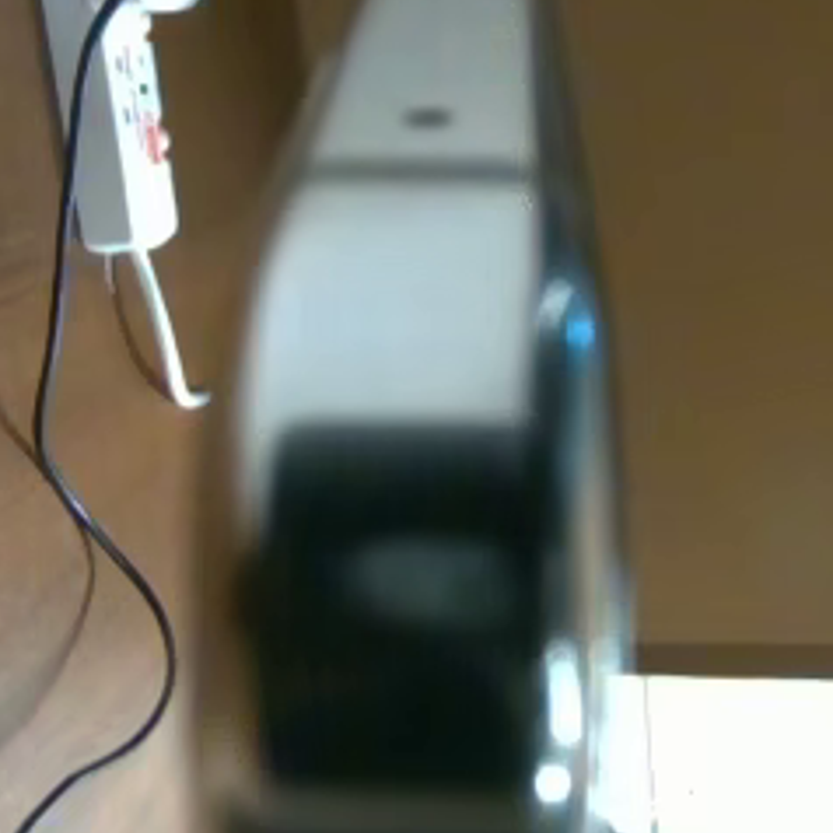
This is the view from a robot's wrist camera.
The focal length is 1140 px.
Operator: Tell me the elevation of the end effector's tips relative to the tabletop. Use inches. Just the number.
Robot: 8.9
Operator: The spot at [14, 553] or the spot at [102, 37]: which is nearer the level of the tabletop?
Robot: spot at [14, 553]
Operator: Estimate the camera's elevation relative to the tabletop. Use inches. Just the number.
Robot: 9.5
